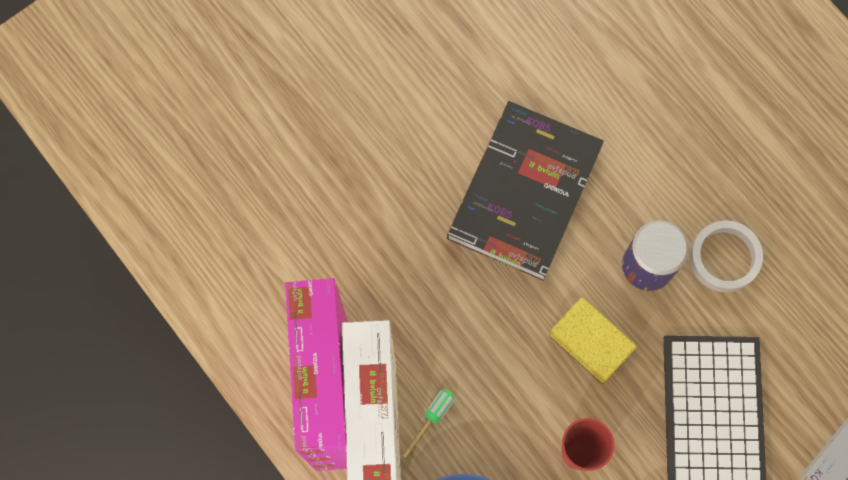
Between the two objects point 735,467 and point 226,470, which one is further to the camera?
point 226,470

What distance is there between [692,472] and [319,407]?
553 mm

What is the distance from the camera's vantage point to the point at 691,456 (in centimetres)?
178.7

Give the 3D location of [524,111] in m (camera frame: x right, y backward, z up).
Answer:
(0.143, -1.898, 0.182)

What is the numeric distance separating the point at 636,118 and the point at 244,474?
99.1 cm

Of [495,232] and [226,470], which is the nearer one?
[495,232]

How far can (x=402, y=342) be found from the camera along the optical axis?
1844 mm

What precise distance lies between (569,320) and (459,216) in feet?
0.690

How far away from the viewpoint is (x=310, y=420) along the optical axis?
1.524 m

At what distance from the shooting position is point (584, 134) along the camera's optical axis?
74.39 inches

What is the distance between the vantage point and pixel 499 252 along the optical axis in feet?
6.061

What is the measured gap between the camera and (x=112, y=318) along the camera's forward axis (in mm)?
2477

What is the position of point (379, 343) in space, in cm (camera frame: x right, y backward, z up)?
(-5.1, -154.7, -12.0)

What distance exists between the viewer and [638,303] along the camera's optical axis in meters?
1.856

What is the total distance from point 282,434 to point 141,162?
1.445 ft

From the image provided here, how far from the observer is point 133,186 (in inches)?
74.84
